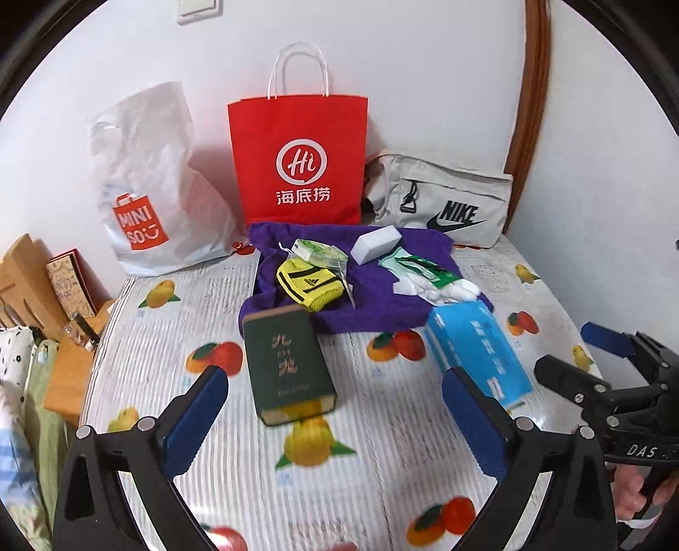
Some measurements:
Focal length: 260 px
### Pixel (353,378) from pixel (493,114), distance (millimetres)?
distance from pixel (353,378) to pixel (493,114) is roughly 723mm

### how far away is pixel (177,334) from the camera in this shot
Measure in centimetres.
Seen from the camera, pixel (177,334) lies at a depth of 33.6cm.

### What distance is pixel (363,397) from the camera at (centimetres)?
Along the camera's viewing axis, pixel (363,397) is 29.4cm out.

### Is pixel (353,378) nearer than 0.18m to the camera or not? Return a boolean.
false

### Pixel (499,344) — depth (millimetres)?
The distance from the camera to pixel (499,344) is 278mm.

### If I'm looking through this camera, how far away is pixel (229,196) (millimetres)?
The range from the camera to pixel (229,196) is 494mm.

